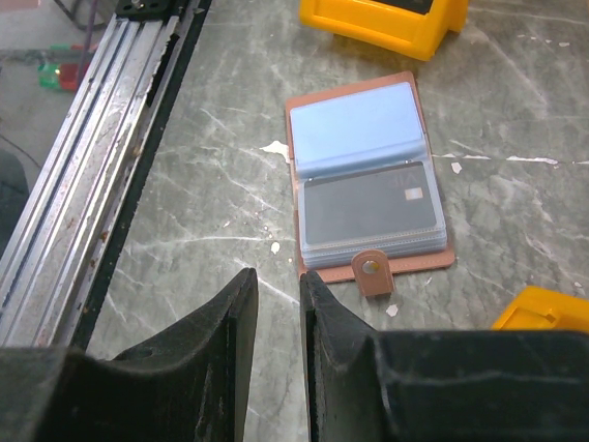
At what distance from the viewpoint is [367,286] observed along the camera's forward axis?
252 millimetres

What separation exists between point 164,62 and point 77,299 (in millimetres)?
246

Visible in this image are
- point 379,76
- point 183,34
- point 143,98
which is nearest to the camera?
point 379,76

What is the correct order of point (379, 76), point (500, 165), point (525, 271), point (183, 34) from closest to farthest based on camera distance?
1. point (525, 271)
2. point (500, 165)
3. point (379, 76)
4. point (183, 34)

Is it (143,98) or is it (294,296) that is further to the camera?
(143,98)

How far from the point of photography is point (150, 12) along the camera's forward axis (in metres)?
0.435

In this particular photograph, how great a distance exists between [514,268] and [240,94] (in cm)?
26.3

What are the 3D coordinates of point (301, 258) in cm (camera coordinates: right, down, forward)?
(0.5, 2.7, 29.3)

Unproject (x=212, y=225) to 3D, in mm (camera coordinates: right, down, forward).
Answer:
(-65, 3, 324)

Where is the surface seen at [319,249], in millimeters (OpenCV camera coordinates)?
(17, 19, 273)

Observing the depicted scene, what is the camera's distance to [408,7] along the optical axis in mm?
349

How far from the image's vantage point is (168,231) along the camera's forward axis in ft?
1.092

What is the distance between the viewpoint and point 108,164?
378mm

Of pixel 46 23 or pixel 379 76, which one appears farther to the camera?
pixel 46 23

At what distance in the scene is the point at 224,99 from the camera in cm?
37.2

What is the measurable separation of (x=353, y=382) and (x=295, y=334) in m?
0.237

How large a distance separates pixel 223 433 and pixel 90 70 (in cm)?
45.1

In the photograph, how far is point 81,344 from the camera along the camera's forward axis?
0.317 meters

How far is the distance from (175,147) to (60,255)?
5.39 inches

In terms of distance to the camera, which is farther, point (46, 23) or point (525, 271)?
point (46, 23)

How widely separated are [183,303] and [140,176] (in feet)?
0.436

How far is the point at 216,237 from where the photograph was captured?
0.318 m

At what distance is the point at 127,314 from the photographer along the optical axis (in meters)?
0.313
